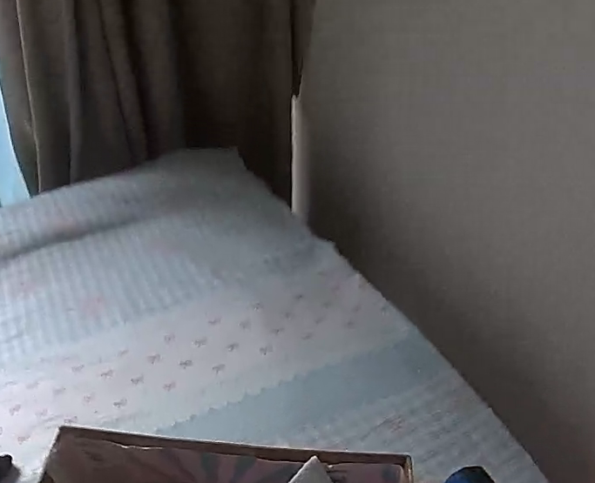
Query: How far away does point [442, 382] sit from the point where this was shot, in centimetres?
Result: approximately 61.7 centimetres
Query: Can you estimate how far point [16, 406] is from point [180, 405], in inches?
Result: approximately 8.0 inches
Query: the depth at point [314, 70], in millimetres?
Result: approximately 968 millimetres
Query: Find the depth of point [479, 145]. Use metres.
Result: approximately 0.676 metres
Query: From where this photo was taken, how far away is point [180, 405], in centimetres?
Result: approximately 56.6 centimetres
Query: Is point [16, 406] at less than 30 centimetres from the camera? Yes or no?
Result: no
